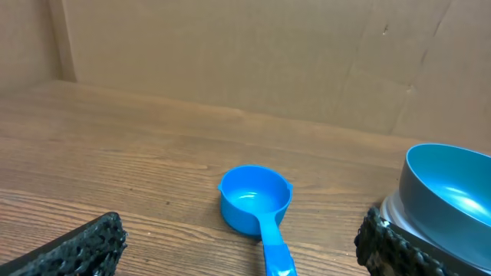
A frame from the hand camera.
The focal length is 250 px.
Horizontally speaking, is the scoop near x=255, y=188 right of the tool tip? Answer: Yes.
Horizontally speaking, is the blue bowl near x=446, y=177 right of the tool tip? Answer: Yes.
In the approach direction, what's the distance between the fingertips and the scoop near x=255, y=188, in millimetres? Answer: About 211mm.
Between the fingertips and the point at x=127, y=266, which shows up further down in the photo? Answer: The point at x=127, y=266.
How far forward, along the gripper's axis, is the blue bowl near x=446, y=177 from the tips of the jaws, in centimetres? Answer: About 21.8cm.
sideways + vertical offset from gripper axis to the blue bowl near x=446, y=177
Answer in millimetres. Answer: Right 282mm and down 130mm.
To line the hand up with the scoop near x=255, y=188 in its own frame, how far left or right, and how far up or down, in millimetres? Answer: Right 13mm and down 143mm.
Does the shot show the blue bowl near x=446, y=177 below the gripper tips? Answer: No.
